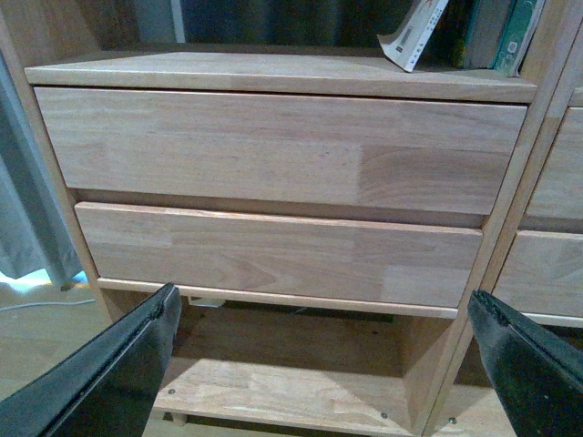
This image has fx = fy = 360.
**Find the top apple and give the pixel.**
not found

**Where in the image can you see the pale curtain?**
23,209

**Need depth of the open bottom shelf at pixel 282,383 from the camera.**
around 77.2 cm

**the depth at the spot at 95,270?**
around 56.2 cm

